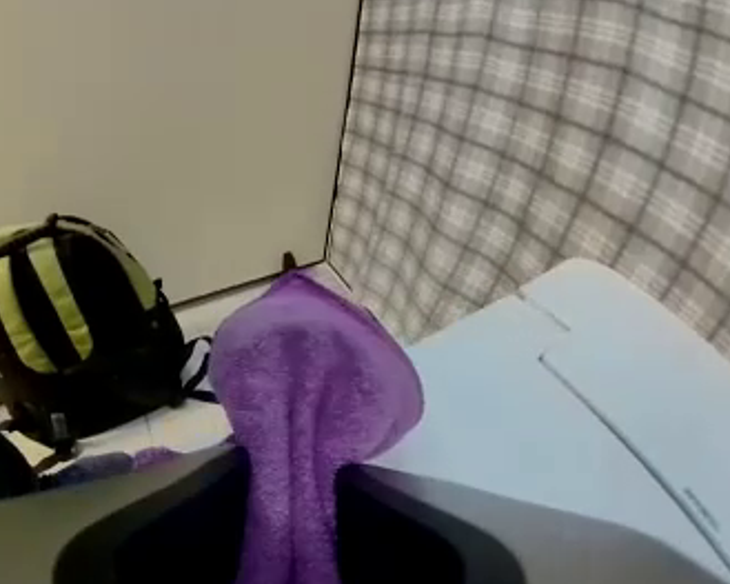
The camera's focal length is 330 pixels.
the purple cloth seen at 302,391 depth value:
10.5 cm
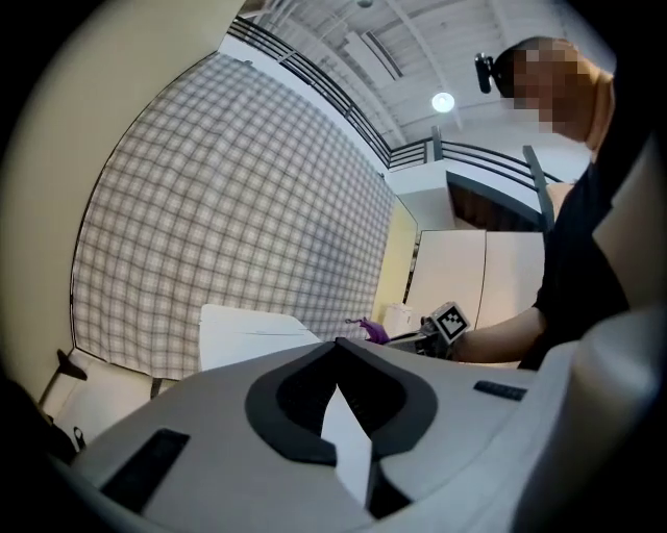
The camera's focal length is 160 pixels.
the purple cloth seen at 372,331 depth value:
32.3 cm
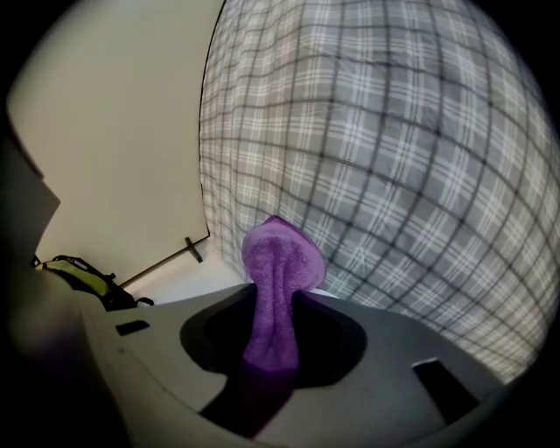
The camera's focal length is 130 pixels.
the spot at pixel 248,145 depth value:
30.9 cm
